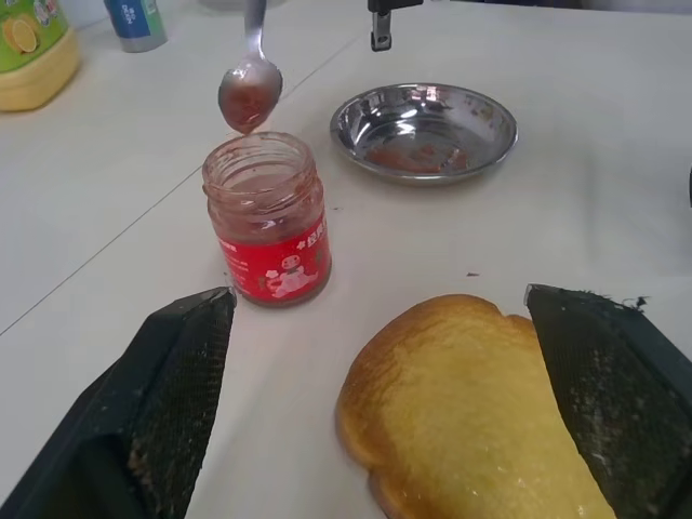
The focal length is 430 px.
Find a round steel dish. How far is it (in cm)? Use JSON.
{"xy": [424, 130], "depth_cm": 35.6}
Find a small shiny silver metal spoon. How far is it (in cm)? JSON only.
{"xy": [251, 82], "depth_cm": 18.7}
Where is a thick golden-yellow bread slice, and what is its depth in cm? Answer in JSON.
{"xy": [476, 416], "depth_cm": 17.1}
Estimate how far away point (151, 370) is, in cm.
6.3
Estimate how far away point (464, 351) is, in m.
0.193
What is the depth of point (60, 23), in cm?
43.8
